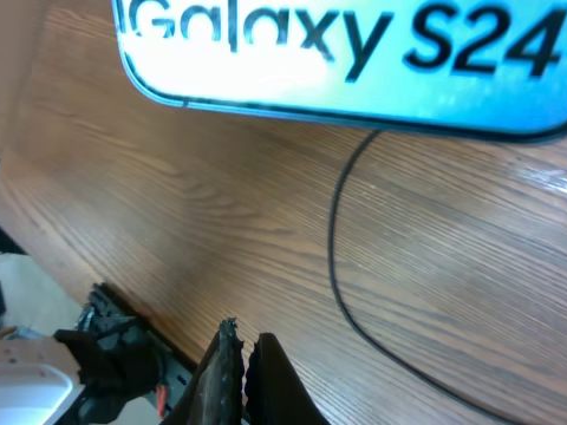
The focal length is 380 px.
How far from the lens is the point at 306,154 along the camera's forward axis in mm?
428

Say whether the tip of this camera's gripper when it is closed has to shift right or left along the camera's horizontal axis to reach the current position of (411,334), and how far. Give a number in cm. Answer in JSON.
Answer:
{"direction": "right", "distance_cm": 12.6}

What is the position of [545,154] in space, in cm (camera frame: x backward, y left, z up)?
(-33.4, -21.8, 4.9)

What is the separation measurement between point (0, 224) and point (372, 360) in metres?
0.719

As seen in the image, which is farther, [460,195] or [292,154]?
[292,154]

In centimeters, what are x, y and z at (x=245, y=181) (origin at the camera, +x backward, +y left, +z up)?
(-46.1, 4.7, 3.8)

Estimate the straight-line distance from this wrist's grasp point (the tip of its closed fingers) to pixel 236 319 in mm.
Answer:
370

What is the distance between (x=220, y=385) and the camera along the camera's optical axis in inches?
2.59

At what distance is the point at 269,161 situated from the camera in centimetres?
44.8

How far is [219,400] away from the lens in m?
0.061

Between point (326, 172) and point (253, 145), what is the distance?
0.329 feet

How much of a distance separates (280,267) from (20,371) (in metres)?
0.257

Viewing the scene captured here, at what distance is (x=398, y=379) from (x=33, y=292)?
7.695ft

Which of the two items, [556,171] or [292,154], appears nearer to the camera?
[556,171]

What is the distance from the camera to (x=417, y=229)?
1.222 feet

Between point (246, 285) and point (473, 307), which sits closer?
point (473, 307)

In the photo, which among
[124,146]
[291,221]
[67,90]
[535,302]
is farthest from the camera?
[67,90]

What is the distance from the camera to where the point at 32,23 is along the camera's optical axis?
674mm

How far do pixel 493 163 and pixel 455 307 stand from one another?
0.132 m

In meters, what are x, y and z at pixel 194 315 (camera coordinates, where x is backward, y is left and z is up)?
(-0.477, 0.113, -0.130)

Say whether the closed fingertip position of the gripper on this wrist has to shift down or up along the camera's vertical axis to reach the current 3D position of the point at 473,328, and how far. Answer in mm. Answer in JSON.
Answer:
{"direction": "down", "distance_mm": 67}

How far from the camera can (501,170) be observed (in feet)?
1.139

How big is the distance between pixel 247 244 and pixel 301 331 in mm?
115

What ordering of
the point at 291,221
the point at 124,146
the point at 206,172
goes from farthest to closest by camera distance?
1. the point at 124,146
2. the point at 206,172
3. the point at 291,221

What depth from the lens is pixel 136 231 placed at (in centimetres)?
53.3

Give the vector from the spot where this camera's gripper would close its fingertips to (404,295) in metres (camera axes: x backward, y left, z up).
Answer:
(-0.278, -0.121, -0.044)

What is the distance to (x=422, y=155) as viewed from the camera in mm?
377
